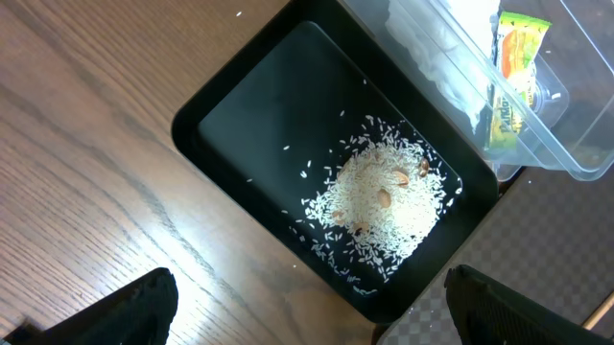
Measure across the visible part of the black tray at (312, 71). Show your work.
Real size ~ 28.2 cm
Edge pixels: (237, 54), (444, 262)
Apparent size = sqrt((444 - 237)**2 + (262 - 54)**2) = 293 px
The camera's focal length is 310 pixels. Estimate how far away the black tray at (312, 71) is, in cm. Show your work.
Depth = focal length * real size / apparent size = 310 * 28.2 / 293 = 29.8 cm
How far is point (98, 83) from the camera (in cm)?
27.4
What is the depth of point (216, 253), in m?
0.30
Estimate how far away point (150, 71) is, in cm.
28.1
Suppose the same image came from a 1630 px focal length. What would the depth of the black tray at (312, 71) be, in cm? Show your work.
Depth = focal length * real size / apparent size = 1630 * 28.2 / 293 = 156.9 cm
